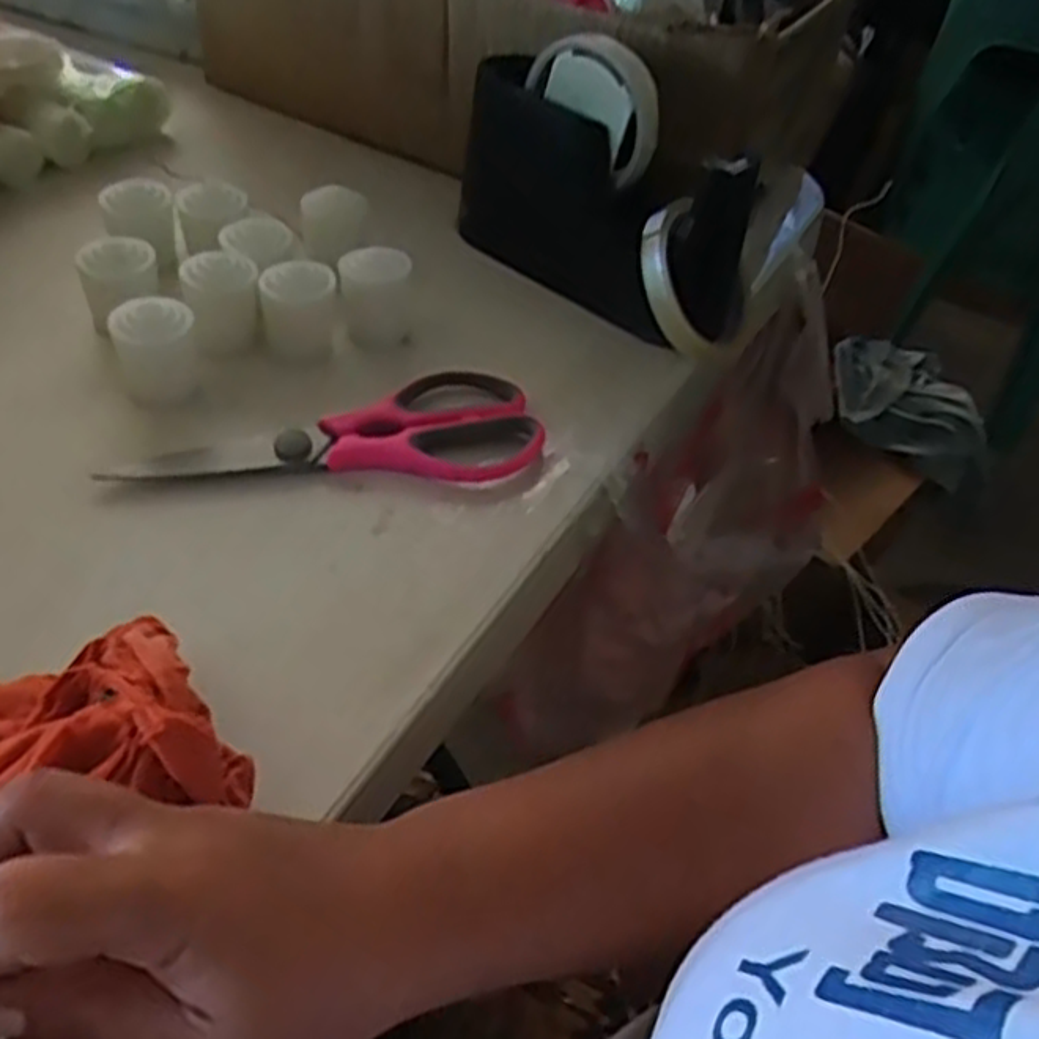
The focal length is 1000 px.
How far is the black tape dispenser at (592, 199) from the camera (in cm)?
56.3
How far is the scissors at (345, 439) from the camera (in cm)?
49.2
